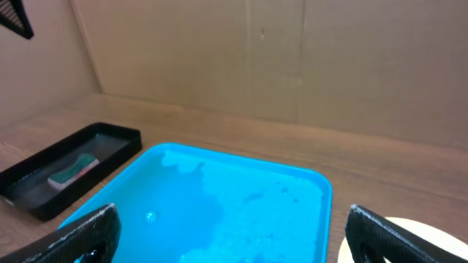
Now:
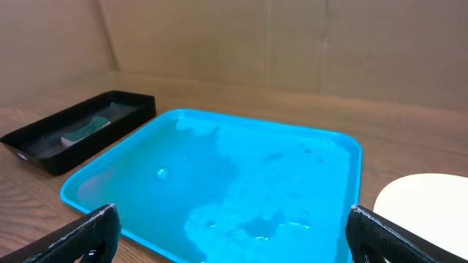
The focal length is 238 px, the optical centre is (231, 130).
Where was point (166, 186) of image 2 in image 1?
[155, 231]
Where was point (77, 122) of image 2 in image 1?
[63, 157]
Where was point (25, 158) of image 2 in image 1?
[13, 205]
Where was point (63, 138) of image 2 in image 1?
[50, 179]
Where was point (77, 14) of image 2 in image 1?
[59, 40]
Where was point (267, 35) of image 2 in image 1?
[247, 70]
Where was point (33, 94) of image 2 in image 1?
[12, 122]
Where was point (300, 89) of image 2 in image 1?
[278, 119]
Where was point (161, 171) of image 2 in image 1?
[150, 214]
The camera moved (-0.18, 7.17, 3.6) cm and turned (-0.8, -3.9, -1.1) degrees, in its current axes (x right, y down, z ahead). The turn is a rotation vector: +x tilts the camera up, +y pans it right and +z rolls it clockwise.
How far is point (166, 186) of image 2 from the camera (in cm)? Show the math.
Match in image 1: (155, 231)
Lens distortion: small
Corrected for the turn = (155, 231) rotated by (0.8, 3.9, 1.1) degrees = (171, 224)
Shift in y = 224 - 186 = 38 px
Pixels from centre = 224 - 130 = 94 px
Depth = (focal length * move down - pixels from centre * move ahead) / shift = (238 * 7.17 - 94 * 3.6) / 38 = (1706.46 - 338.4) / 38 = 1368.06 / 38 = 36.0 cm
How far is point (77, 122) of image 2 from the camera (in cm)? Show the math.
Match in image 1: (63, 157)
Lens distortion: small
Corrected for the turn = (63, 157) rotated by (0.8, 3.9, 1.1) degrees = (86, 150)
Shift in y = 150 - 122 = 28 px
Pixels from centre = 150 - 130 = 20 px
Depth = (focal length * move down - pixels from centre * move ahead) / shift = (238 * 7.17 - 20 * 3.6) / 28 = (1706.46 - 72) / 28 = 1634.46 / 28 = 58.4 cm
